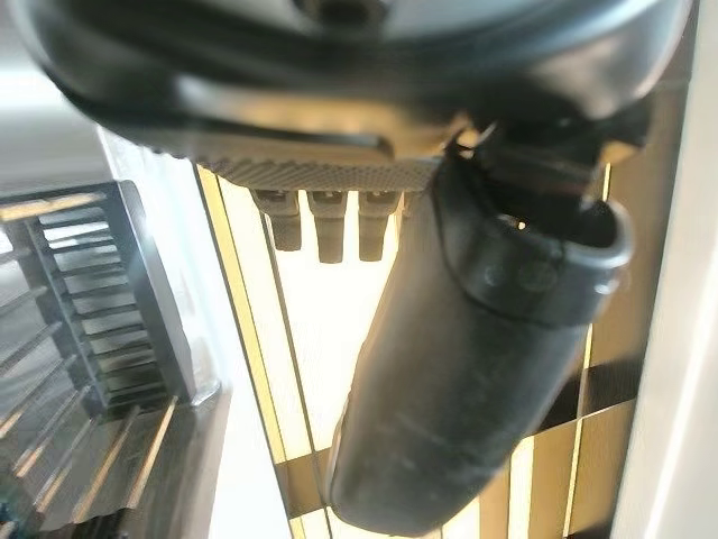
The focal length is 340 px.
The distance from the camera to point column 495, row 60 is 0.044m.
Comparing how far point column 454, row 462 and point column 159, row 49 are from the camera, the farther is point column 454, row 462.
Point column 396, row 454 is at a depth of 0.071m.
Between point column 495, row 60 and point column 159, row 49, the distance is 0.044m.
